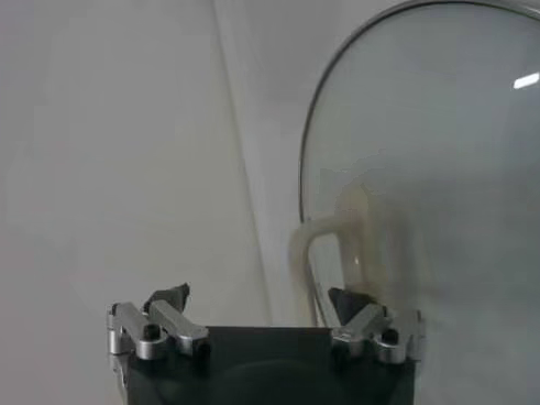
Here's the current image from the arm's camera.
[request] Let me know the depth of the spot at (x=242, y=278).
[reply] I'd estimate 0.559 m.
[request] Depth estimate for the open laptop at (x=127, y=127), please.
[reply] No open laptop in view, so I can't say.
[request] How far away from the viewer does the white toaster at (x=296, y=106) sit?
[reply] I can't find the white toaster in this picture.
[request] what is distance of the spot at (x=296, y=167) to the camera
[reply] About 0.370 m.
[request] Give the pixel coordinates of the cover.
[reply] (x=466, y=187)
